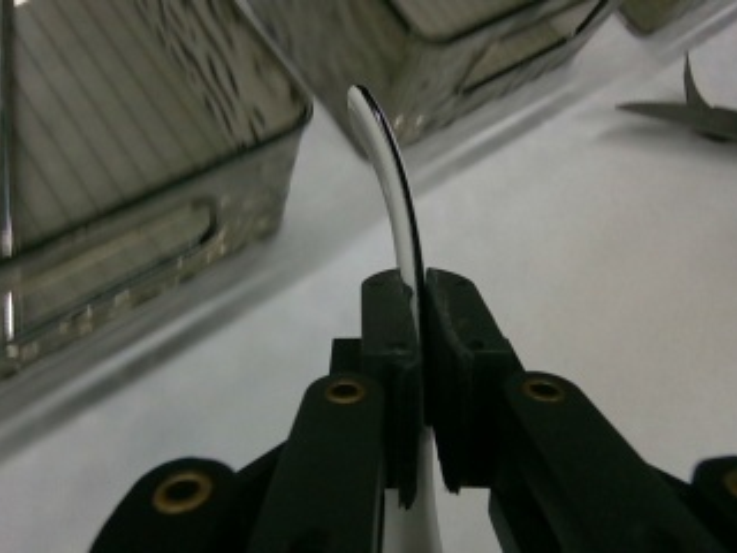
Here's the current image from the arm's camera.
> What's the distance to the point at [355, 293] from the camera position?
about 20.8 cm
> closest to cam between the point at [183, 296] and the point at [413, 132]?
the point at [183, 296]
> What's the distance between the point at [355, 293] and the point at [413, 132]?
about 7.5 cm
> Estimate how far the point at [335, 97] lies from the point at [321, 229] in the physical scene.
about 5.8 cm
> Say the depth of the point at [321, 229].
about 21.3 cm
> At what distance from the camera does the point at [72, 519] appear?
about 16.0 cm
> Compute the depth of the point at [335, 97] in camera coordinates.
about 21.8 cm
